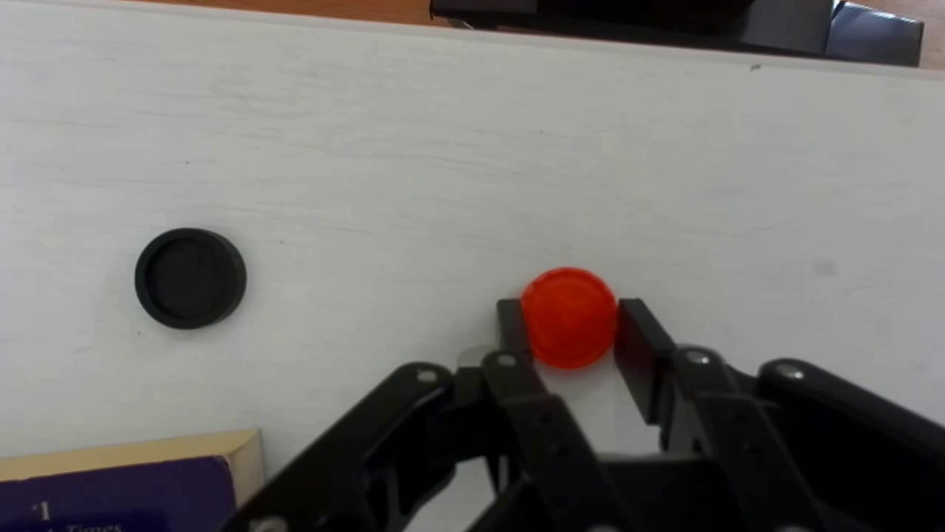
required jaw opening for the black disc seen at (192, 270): 3.2 centimetres
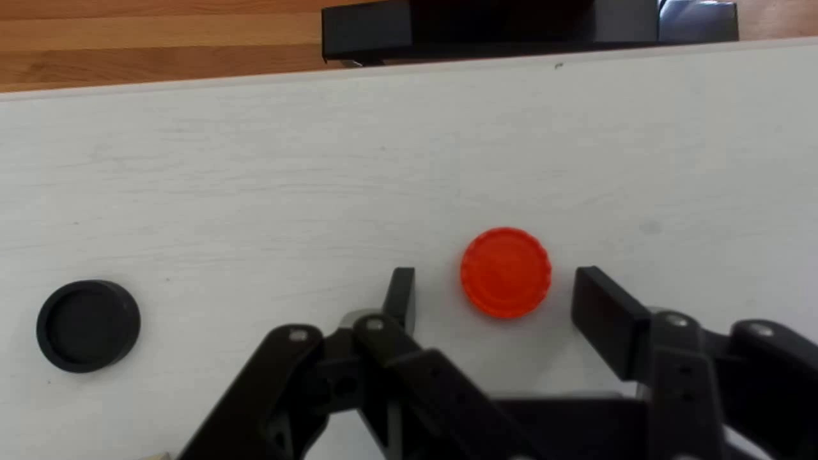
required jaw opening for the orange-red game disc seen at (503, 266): 3.2 centimetres
